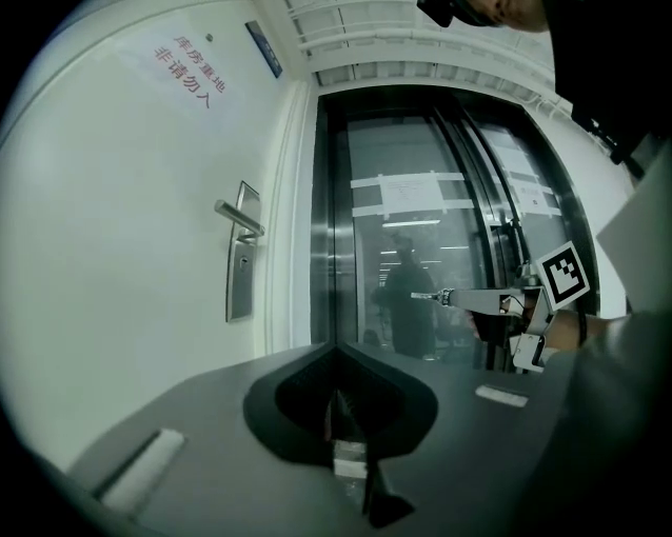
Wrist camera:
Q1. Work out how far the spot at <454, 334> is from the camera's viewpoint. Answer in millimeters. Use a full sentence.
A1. In this image, the depth of the spot at <454, 334> is roughly 589 mm.

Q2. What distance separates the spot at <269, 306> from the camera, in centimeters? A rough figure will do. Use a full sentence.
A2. The camera sees the spot at <269, 306> at a depth of 38 cm.

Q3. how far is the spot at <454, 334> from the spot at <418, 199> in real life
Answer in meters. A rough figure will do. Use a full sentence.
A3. In the real scene, the spot at <418, 199> and the spot at <454, 334> are separated by 0.66 m, point to point.

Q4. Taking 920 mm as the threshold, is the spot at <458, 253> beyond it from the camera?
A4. no

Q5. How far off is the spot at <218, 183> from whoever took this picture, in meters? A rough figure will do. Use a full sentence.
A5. In this image, the depth of the spot at <218, 183> is roughly 0.26 m.

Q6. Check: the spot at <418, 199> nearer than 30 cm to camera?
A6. no

